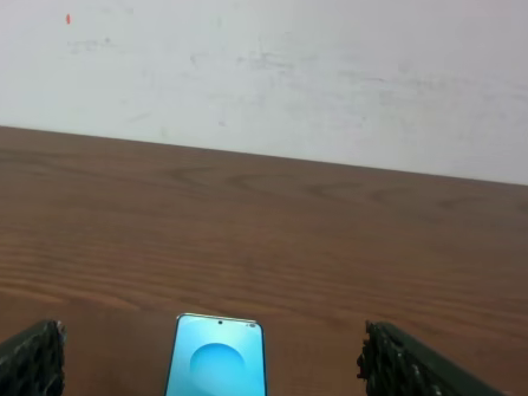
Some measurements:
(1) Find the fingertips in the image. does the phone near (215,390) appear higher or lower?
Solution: Lower.
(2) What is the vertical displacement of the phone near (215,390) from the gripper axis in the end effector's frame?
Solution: 15.3 centimetres down.
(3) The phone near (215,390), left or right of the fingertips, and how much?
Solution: 0.3 centimetres right.
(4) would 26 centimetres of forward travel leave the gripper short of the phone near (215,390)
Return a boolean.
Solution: False
